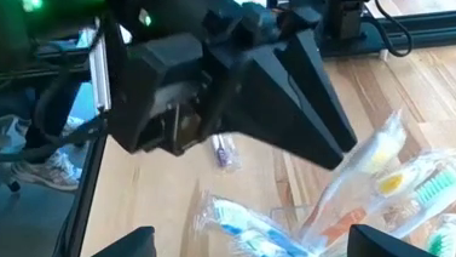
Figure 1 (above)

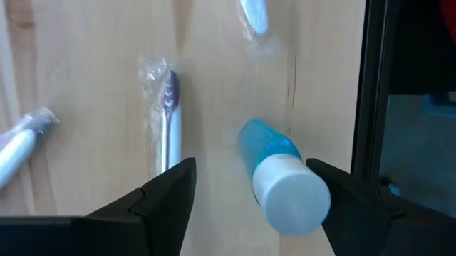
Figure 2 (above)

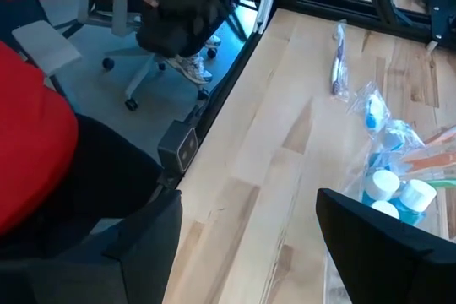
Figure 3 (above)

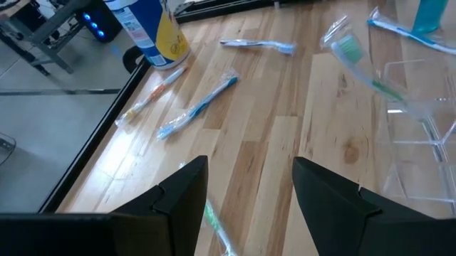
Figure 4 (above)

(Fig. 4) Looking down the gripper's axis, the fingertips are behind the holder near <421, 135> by 16 cm.
